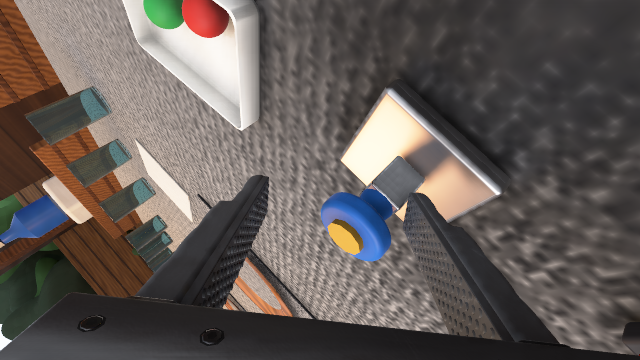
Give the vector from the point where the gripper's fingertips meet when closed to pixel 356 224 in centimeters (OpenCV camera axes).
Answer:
(1.0, 1.1, -2.2)

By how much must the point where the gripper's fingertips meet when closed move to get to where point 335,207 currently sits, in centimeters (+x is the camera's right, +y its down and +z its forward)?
(-0.2, 0.2, -1.7)

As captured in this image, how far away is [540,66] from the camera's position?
154 mm

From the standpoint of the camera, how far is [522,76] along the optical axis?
0.161 m

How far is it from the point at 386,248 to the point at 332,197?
0.137 ft

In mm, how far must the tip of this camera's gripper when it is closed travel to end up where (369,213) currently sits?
29

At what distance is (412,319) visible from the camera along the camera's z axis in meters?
0.396

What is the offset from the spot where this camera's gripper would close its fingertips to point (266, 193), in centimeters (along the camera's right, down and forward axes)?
(-4.1, -0.6, -0.9)

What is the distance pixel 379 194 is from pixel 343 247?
0.038m

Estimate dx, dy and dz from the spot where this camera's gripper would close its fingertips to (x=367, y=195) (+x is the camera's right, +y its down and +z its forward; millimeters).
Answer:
(18, -4, -1)

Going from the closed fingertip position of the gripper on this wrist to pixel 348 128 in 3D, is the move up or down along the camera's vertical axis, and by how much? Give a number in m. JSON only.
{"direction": "up", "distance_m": 0.054}

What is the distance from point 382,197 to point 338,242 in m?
0.038

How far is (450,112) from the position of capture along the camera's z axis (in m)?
0.199

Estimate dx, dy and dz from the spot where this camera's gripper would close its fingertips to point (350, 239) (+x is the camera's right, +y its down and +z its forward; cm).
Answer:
(0.7, 2.0, -1.5)

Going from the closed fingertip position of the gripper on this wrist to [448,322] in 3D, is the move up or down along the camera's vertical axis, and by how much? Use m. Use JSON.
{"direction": "down", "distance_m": 0.039}

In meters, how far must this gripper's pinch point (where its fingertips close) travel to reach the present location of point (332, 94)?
0.094

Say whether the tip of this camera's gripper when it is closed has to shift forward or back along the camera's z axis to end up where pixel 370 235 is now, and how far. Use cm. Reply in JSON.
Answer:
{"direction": "back", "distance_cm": 2.4}

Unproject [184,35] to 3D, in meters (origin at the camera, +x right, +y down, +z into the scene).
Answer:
(-0.141, -0.150, 0.355)

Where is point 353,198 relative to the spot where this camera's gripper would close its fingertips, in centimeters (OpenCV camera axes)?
(0.8, -0.3, -1.9)

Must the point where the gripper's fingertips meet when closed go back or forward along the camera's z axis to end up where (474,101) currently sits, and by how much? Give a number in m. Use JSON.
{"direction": "back", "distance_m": 0.023}
